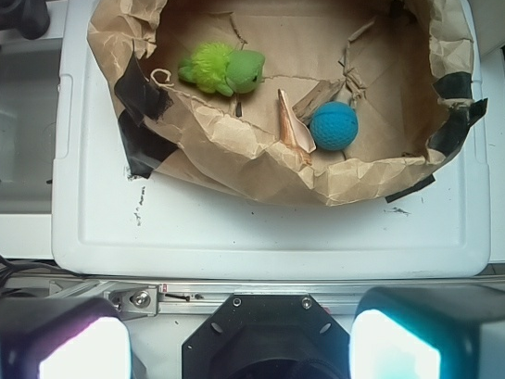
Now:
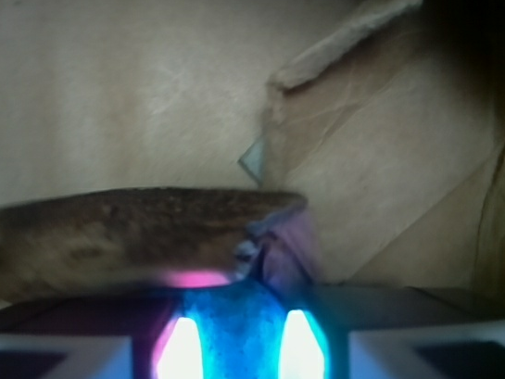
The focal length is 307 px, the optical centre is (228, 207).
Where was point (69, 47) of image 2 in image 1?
[297, 36]
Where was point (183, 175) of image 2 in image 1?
[325, 64]
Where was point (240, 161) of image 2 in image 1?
[338, 61]
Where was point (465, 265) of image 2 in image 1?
[397, 83]
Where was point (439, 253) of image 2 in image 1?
[390, 80]
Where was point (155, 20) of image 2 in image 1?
[317, 30]
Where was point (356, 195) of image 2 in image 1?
[367, 67]
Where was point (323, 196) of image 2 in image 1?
[359, 68]
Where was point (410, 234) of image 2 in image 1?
[381, 76]
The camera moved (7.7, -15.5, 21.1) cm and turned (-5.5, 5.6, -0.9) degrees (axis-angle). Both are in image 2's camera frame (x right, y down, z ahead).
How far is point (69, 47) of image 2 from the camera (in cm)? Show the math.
In image 1: (297, 36)
Lens distortion: too large to triangulate
Depth by eye ≈ 6.6 cm
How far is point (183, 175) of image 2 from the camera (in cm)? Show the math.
In image 1: (325, 64)
Lens distortion: small
Without the rotation = (325, 64) rotated by (5.5, -5.6, 0.9) degrees = (299, 32)
Disparity in y = 32 − 175 = -143 px
Pixels from centre = 32 − 207 = -175 px
Depth = (focal length × move down − pixels from centre × move ahead) ÷ disparity = (307 × (-15.5) − (-175) × 21.1) ÷ (-143) = (-4758.5 − (-3692.5)) ÷ (-143) = -1066 ÷ (-143) = 7.5 cm
